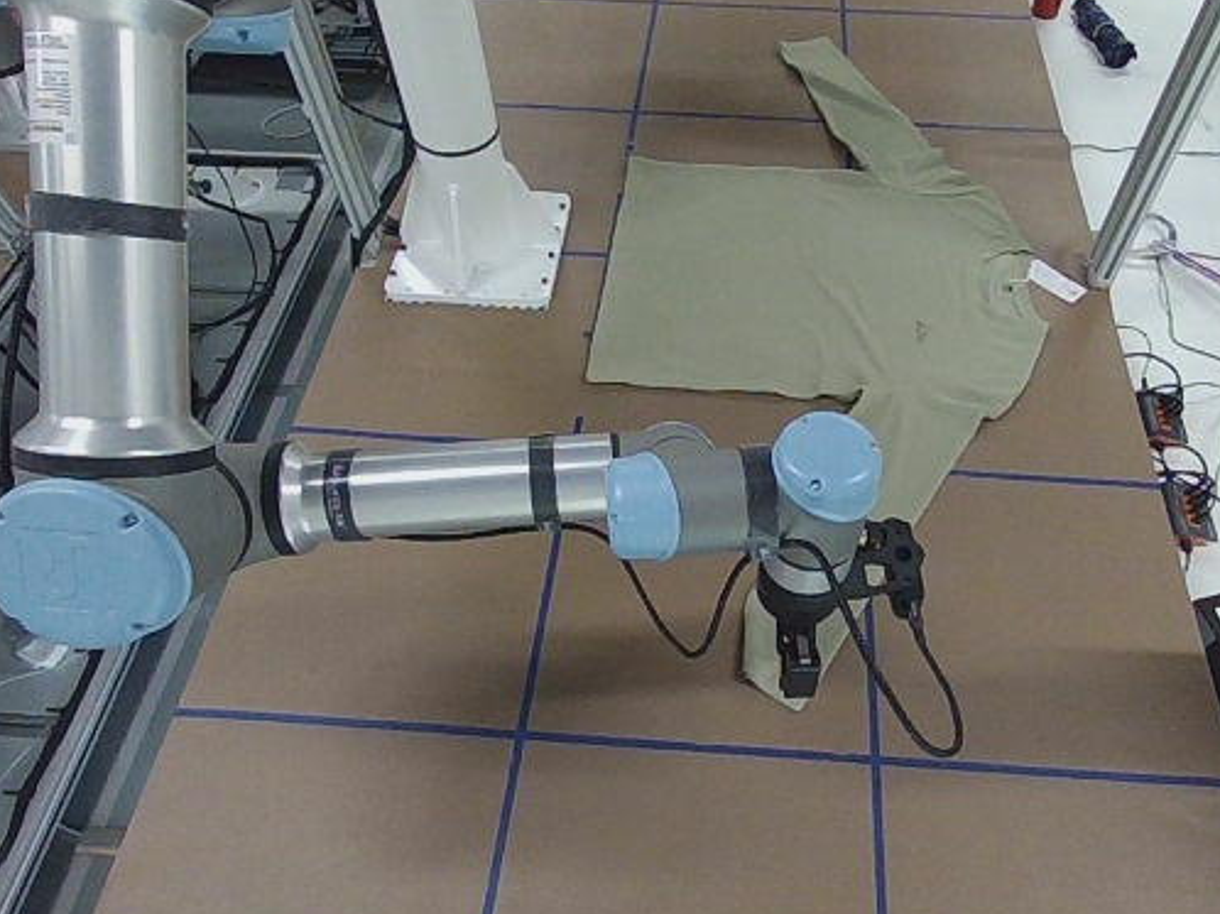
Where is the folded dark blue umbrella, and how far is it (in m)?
(1093, 23), 2.040 m
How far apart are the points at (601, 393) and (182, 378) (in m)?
0.735
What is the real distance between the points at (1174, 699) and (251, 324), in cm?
226.8
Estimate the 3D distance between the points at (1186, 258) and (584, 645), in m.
1.301
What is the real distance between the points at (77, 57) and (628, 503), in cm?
42.0
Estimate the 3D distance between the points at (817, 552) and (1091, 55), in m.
1.852
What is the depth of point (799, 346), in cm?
136.0
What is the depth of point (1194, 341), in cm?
151.0
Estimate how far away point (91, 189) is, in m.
0.542
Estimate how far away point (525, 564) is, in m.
1.148
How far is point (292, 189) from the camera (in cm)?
267.8
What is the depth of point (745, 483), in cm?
62.6
